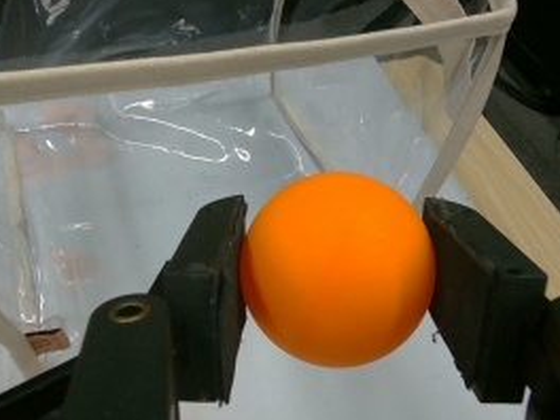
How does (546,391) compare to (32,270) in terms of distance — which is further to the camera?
(32,270)

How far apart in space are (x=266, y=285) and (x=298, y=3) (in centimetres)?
31.5

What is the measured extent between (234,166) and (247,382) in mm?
174

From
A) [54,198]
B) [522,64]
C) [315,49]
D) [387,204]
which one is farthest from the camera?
[522,64]

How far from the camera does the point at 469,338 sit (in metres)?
0.08

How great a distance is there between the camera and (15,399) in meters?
0.07

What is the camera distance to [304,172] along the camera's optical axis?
0.39m

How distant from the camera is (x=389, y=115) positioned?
446 millimetres

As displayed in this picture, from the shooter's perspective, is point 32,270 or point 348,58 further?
point 32,270

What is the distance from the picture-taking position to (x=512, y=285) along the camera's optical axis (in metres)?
0.07

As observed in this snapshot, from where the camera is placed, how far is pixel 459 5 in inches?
9.98

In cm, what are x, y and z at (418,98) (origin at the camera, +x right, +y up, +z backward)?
(14.2, 11.4, -46.5)

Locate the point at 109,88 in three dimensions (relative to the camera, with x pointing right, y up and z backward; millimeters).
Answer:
(-50, 36, -136)

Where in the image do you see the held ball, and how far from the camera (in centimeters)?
[336, 270], 8.4 centimeters

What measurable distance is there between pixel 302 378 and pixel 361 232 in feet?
0.77

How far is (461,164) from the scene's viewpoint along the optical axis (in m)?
0.44

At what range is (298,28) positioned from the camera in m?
0.38

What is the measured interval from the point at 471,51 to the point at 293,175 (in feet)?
0.64
